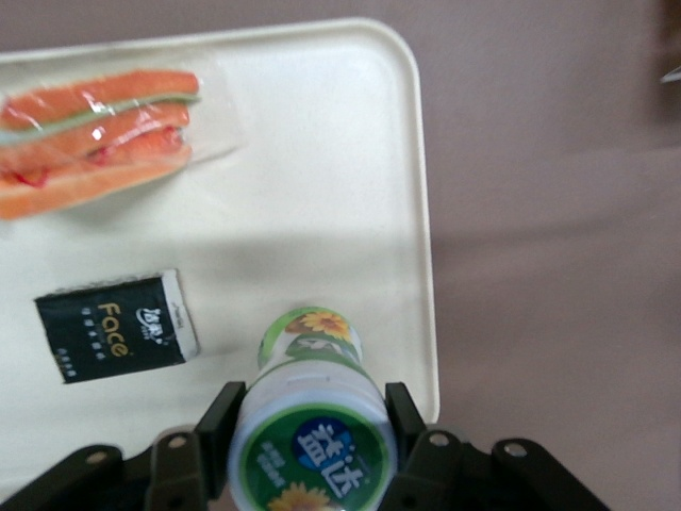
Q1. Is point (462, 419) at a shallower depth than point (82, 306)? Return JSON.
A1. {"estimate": false}

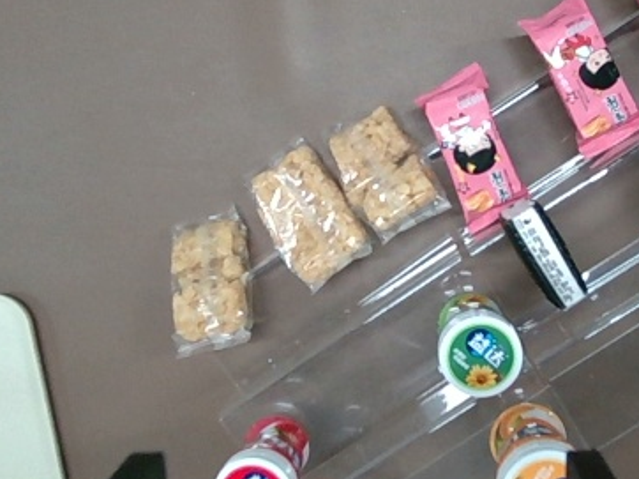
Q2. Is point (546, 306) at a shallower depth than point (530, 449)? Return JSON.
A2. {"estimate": false}

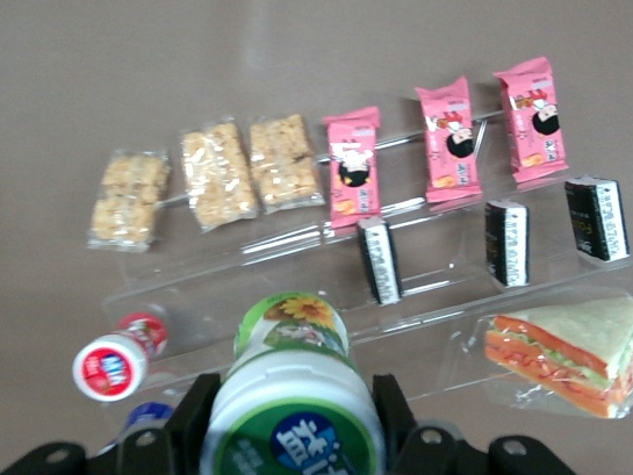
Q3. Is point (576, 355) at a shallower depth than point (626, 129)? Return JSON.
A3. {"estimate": true}

